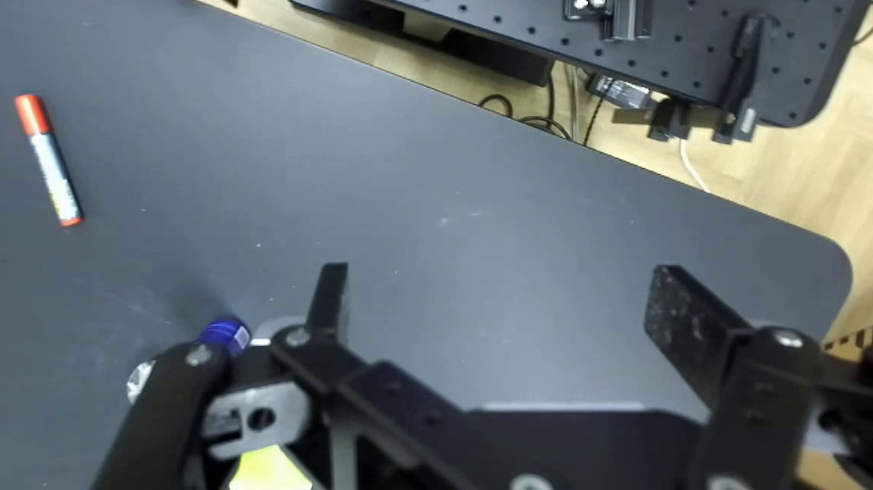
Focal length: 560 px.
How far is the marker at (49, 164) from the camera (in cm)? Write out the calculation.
True span ≈ 13.0 cm
Edges: (24, 95), (72, 224)
Span in the image = √((72 − 24)² + (224 − 95)²) = 138 px
Distance from the camera = focal length × true span / span in the image = 560 × 13.0 / 138 = 52.8 cm
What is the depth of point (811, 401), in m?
0.090
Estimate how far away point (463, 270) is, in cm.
58.5
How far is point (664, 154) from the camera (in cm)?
140.2
